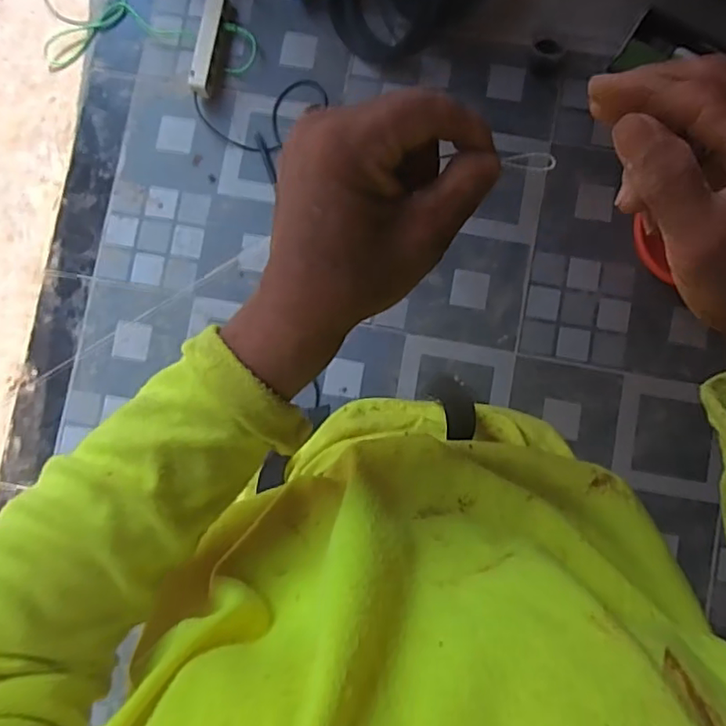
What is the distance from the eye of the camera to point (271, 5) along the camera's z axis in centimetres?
119.4

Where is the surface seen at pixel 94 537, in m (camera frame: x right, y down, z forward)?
(-0.110, 0.071, 0.254)

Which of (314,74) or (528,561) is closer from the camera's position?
(528,561)

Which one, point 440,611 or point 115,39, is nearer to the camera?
point 440,611

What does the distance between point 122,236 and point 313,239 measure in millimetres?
1226

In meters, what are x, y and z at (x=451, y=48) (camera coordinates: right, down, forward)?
(0.192, -0.678, 1.133)

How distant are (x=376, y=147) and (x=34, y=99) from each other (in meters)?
1.44

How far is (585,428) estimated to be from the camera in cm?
119.6

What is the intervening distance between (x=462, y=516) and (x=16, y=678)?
0.21 meters

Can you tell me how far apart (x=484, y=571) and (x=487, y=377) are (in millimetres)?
990

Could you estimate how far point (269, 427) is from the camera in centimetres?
25.7

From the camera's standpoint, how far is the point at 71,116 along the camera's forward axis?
1.30m

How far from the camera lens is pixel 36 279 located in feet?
4.28

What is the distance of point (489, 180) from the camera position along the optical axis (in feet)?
0.77

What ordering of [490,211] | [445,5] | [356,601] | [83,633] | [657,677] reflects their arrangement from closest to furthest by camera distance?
[657,677] < [356,601] < [83,633] < [445,5] < [490,211]

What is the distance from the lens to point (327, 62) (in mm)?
1228

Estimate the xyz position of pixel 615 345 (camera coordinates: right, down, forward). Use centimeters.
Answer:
(55.9, -4.1, 119.0)

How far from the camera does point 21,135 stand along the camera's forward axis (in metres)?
1.32

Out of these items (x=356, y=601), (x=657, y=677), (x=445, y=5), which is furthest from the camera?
(x=445, y=5)

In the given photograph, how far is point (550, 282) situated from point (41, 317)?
3.707ft

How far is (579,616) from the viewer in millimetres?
210

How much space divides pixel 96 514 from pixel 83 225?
1.21 meters

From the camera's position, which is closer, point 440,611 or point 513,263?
point 440,611
